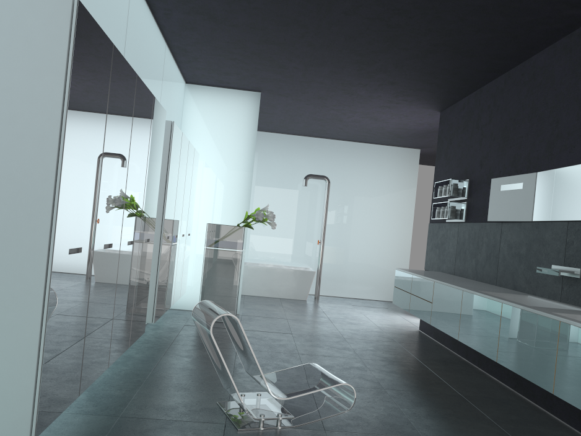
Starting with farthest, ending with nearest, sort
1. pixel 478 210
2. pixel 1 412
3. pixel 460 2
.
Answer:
pixel 478 210 → pixel 460 2 → pixel 1 412

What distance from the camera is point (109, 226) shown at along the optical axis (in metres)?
3.78

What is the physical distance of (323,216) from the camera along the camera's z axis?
12.5 meters

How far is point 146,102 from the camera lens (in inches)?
180

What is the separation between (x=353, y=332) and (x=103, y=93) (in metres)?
6.21

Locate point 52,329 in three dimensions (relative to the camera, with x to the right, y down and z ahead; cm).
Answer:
(-123, 58, 285)

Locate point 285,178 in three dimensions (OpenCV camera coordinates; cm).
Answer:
(-11, -93, 1318)

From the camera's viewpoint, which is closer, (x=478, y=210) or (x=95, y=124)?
(x=95, y=124)

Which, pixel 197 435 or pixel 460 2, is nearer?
pixel 197 435

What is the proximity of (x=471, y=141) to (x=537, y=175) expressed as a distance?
7.19ft

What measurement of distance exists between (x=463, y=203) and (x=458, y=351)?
2111mm

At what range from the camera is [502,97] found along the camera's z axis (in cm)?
705

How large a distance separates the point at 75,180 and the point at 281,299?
9009 millimetres

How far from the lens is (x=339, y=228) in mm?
13249

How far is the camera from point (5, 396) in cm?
273

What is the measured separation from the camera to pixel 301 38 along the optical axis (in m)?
6.54

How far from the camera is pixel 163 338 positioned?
22.6 feet

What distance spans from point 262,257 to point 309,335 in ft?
17.3

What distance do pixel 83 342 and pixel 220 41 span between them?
15.3 ft

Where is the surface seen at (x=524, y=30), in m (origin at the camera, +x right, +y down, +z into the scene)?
(2.40, -1.92, 5.62)

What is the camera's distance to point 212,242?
8455 millimetres

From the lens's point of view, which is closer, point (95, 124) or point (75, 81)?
point (75, 81)

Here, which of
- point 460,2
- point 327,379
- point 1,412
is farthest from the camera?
point 460,2
